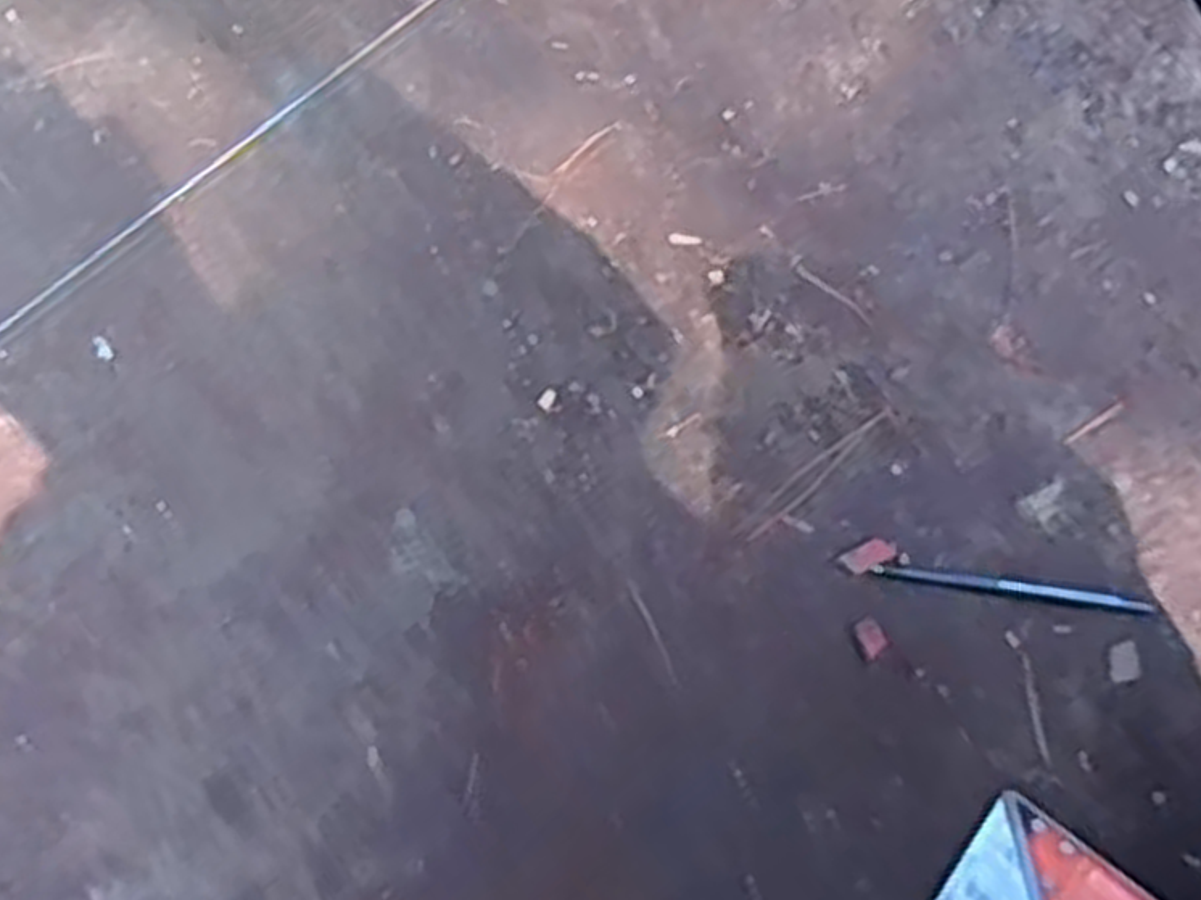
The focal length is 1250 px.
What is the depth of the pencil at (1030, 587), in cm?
65.1
